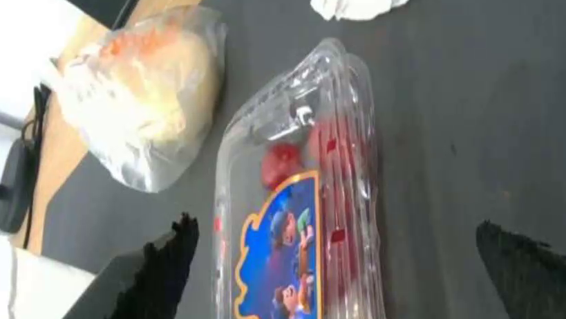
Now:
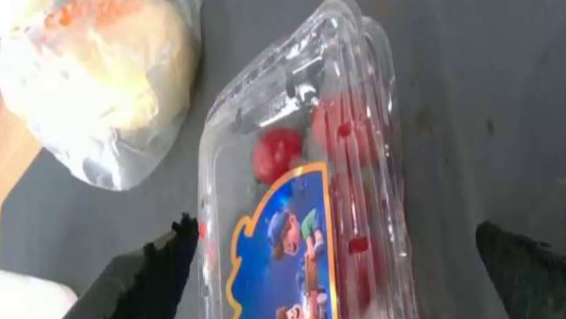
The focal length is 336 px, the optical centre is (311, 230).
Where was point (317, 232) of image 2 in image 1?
[309, 227]
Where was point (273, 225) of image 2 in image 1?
[275, 221]
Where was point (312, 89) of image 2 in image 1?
[310, 112]
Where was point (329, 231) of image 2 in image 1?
[318, 226]
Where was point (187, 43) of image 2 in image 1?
[212, 70]
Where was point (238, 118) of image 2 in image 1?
[250, 133]
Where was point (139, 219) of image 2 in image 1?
[166, 218]
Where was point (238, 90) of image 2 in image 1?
[251, 110]
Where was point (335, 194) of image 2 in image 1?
[323, 197]
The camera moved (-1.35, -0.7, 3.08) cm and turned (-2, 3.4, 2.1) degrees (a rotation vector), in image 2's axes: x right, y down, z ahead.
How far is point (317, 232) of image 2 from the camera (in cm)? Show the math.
Same point in image 1: (309, 227)
Lens distortion: small
Corrected for the turn = (309, 227) rotated by (2, -3.4, -2.1) degrees = (289, 216)
Parallax in x = 289 - 317 = -28 px
Pixels from centre = 289 - 311 = -22 px
Depth = (focal length × move right - pixels from centre × move ahead) / parallax = (336 × (-1.35) - (-22) × 3.08) / (-28) = (-453.6 - (-67.76)) / (-28) = -385.84 / (-28) = 13.8 cm
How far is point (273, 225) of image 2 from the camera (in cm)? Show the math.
Same point in image 1: (275, 221)
Lens distortion: small
Corrected for the turn = (275, 221) rotated by (2, -3.4, -2.1) degrees = (254, 211)
Parallax in x = 254 - 273 = -19 px
Pixels from centre = 254 - 311 = -57 px
Depth = (focal length × move right - pixels from centre × move ahead) / parallax = (336 × (-1.35) - (-57) × 3.08) / (-19) = (-453.6 - (-175.56)) / (-19) = -278.04 / (-19) = 14.6 cm
